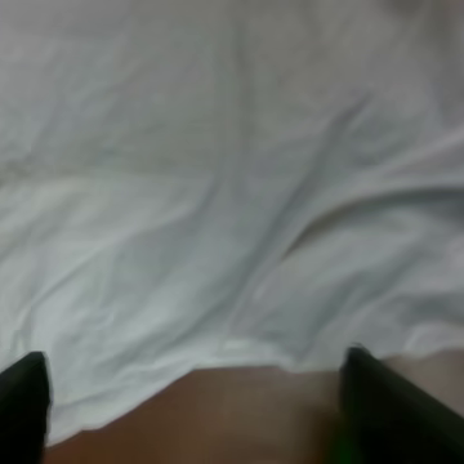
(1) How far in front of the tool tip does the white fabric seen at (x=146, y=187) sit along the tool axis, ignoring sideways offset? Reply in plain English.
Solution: Moving straight along its axis, the tool tip reaches the level of the white fabric seen at (x=146, y=187) after 17.2 cm.
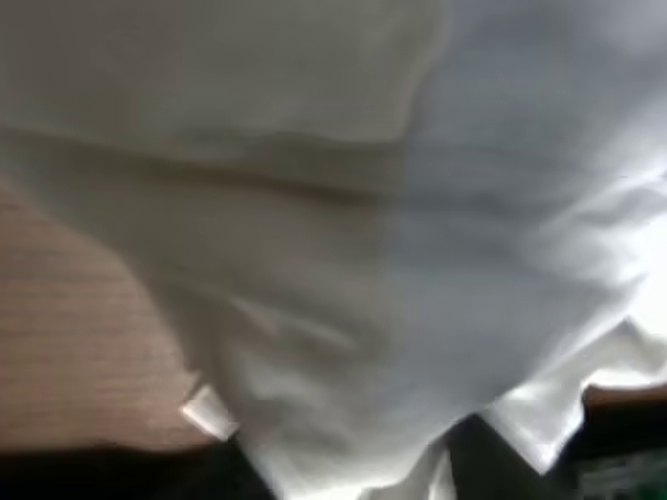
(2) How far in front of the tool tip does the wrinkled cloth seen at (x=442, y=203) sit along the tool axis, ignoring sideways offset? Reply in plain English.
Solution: Moving straight along its axis, the tool tip reaches the level of the wrinkled cloth seen at (x=442, y=203) after 0.9 cm.
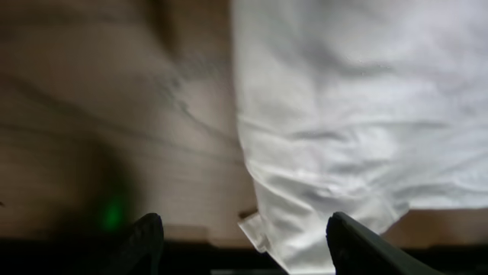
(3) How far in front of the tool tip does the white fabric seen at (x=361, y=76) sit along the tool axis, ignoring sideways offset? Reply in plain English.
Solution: Moving straight along its axis, the tool tip reaches the level of the white fabric seen at (x=361, y=76) after 8.5 cm.
